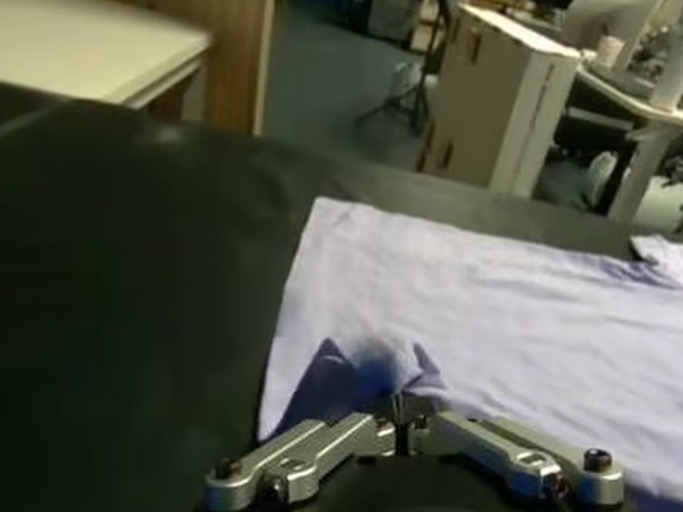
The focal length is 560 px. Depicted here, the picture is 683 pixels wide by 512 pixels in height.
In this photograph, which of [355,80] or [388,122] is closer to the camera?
[388,122]

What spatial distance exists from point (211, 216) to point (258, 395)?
20.4 cm

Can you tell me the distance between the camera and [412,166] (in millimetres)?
2990

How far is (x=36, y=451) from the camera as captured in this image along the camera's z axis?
259 millimetres

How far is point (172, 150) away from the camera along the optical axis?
56.8 cm

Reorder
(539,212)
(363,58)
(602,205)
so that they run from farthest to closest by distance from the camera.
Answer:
1. (363,58)
2. (602,205)
3. (539,212)

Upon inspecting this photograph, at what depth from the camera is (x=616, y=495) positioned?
0.147m

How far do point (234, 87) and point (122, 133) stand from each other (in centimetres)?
59.7

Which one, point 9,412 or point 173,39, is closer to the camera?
point 9,412

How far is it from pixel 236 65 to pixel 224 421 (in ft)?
3.137

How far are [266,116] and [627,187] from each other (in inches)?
86.03

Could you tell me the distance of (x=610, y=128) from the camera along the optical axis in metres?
3.675

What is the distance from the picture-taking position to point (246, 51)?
1087 millimetres

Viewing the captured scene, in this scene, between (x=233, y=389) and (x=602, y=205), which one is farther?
(x=602, y=205)

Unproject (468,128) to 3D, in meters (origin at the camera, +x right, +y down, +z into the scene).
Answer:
(0.342, -0.342, 1.481)

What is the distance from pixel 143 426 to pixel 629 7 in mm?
2619

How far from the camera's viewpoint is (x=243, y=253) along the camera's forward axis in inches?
17.06

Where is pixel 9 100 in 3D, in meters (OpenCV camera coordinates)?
(-0.343, -0.160, 0.596)

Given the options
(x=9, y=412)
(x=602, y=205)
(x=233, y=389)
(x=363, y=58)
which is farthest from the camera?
(x=363, y=58)

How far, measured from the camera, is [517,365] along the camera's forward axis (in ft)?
1.222

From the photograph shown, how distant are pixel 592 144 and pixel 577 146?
101 mm

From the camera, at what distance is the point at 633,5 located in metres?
2.236

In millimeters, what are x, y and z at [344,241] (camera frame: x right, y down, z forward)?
(3, -12, 470)
